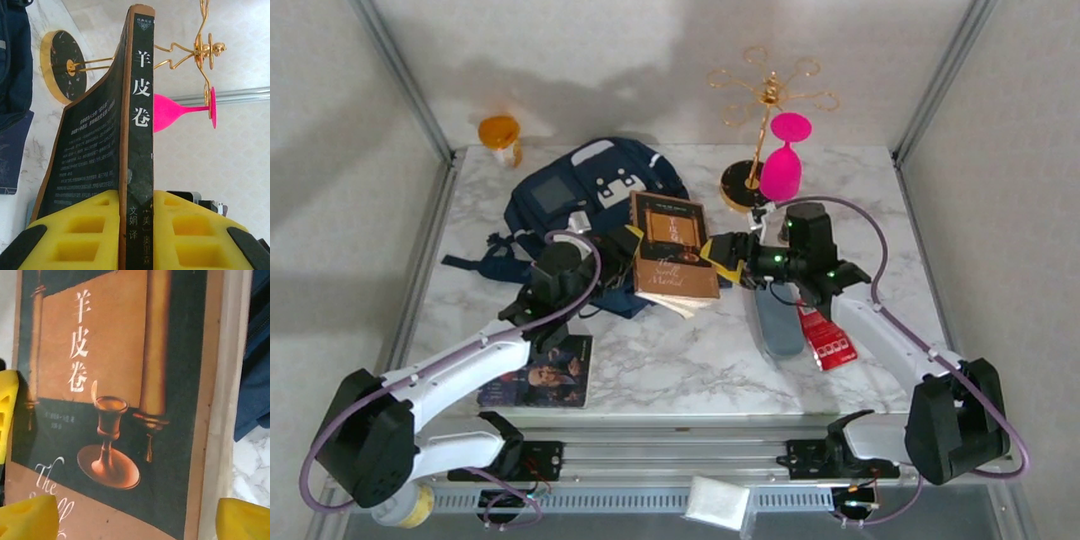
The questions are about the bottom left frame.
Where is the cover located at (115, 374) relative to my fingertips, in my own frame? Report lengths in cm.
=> The move is 1.0 cm to the left, 3.5 cm up and 4.1 cm forward.
